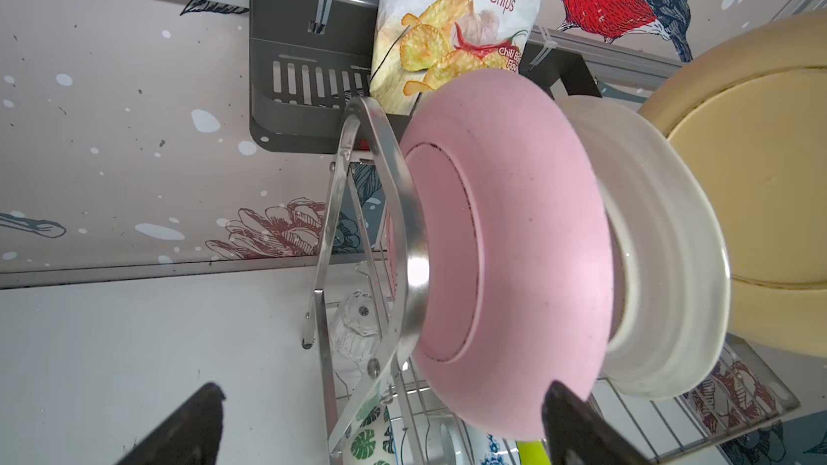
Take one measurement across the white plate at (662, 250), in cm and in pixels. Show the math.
True size ≈ 15.0 cm
Edges: (633, 111), (676, 395)
Size in the image = √((676 − 633)² + (395 − 111)²) = 287 px
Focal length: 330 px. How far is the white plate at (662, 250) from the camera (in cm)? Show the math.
Distance = focal length × true size / size in the image = 330 × 15.0 / 287 = 17.2 cm
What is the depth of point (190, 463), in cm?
8.0
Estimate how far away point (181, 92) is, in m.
0.395
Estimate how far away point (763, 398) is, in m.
0.572
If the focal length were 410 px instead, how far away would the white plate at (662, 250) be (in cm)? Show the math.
Distance = focal length × true size / size in the image = 410 × 15.0 / 287 = 21.4 cm
